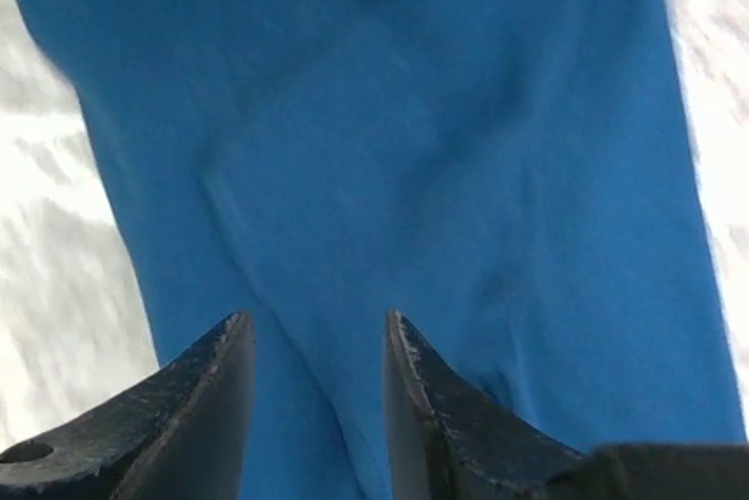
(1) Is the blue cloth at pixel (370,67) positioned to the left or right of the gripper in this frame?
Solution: right
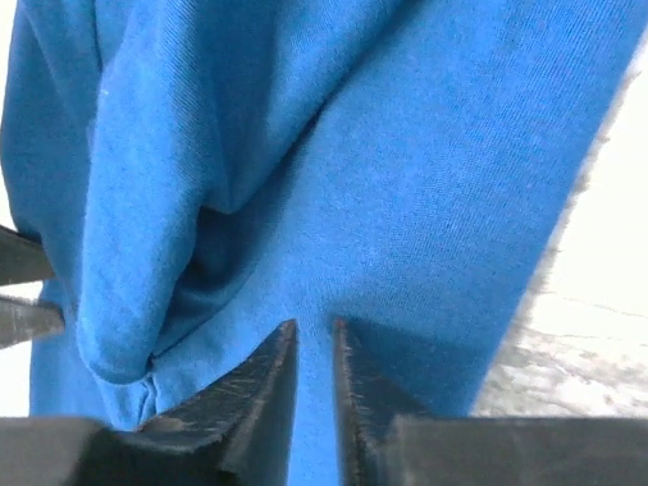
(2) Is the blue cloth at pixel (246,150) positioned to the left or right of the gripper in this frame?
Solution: left
